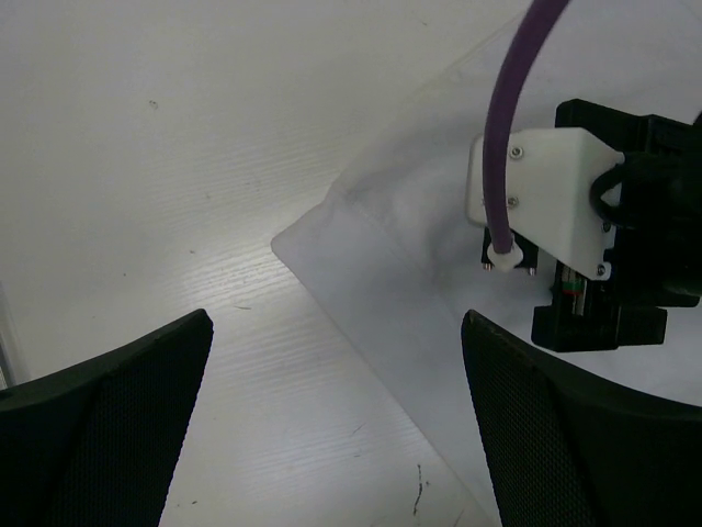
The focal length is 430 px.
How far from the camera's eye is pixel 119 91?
32.4 centimetres

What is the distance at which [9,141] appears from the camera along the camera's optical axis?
1.066ft

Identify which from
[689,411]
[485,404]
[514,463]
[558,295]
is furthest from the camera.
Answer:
[558,295]

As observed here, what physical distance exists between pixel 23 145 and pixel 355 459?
35.0 cm

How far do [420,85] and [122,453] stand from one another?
1.017 ft

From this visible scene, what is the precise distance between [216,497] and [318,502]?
0.260ft

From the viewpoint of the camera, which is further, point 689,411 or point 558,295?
point 558,295

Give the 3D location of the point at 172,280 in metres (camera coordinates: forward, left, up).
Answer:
(0.327, 0.136, -0.010)

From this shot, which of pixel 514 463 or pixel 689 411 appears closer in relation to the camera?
pixel 689 411

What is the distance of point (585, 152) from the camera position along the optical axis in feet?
0.565

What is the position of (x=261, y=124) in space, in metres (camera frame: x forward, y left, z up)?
(0.325, 0.068, 0.108)

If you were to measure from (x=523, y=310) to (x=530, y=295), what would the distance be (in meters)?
0.012

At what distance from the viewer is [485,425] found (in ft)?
0.394

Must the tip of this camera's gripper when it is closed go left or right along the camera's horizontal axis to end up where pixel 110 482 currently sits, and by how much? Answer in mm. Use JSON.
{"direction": "left", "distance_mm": 43}

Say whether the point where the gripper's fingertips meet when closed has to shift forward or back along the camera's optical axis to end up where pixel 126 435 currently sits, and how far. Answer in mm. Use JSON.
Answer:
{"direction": "back", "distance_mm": 56}

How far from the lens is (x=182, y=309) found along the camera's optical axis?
12.90 inches

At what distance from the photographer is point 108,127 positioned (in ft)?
1.065

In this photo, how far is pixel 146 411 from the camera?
10.2 centimetres

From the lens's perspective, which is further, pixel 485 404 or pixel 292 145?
pixel 292 145

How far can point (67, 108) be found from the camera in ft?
1.064

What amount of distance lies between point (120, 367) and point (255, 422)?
257mm

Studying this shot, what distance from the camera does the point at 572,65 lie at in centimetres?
32.3

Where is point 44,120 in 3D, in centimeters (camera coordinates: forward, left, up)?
(32.4, 23.4, 11.2)

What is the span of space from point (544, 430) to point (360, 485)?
285 mm

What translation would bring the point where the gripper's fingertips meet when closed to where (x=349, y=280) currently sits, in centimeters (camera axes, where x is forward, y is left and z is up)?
(17.8, -0.5, 0.7)

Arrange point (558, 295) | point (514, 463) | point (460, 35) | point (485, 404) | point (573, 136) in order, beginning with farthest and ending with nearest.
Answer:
1. point (460, 35)
2. point (558, 295)
3. point (573, 136)
4. point (485, 404)
5. point (514, 463)

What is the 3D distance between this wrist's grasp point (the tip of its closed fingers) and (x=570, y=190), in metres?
0.109
